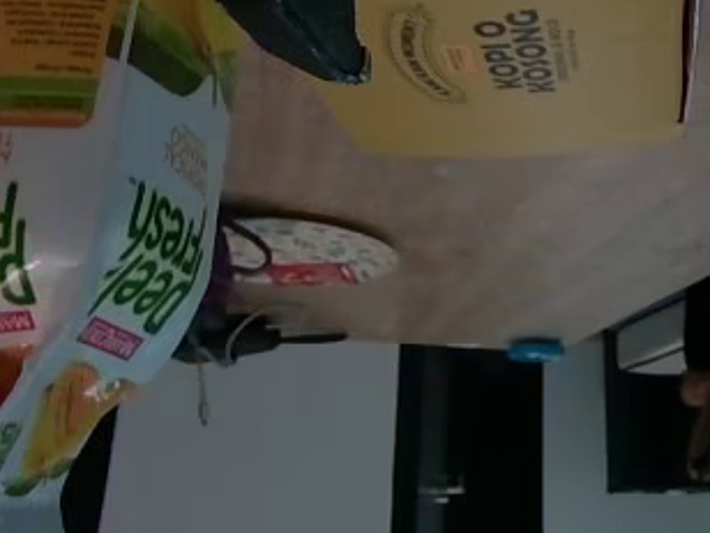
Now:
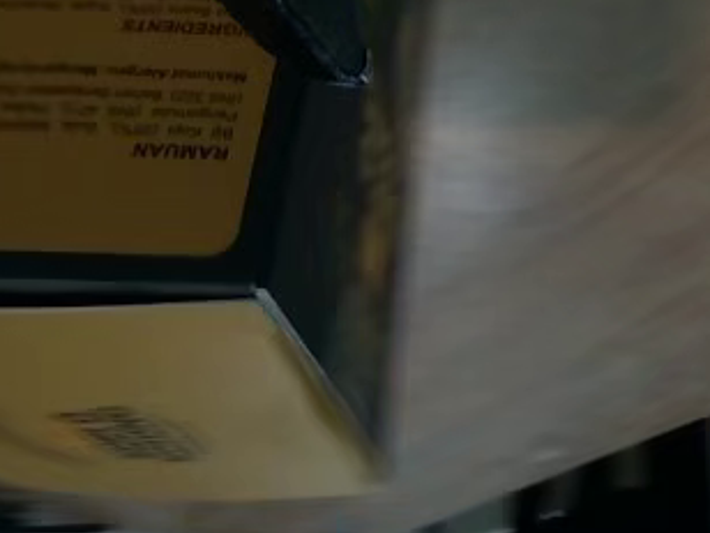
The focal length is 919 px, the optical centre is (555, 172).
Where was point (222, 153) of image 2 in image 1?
moved
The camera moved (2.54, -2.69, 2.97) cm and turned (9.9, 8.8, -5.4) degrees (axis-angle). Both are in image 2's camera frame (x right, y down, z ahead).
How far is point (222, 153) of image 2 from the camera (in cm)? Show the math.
In image 1: it moved, so can't triangulate
Estimated depth ≈ 11.8 cm
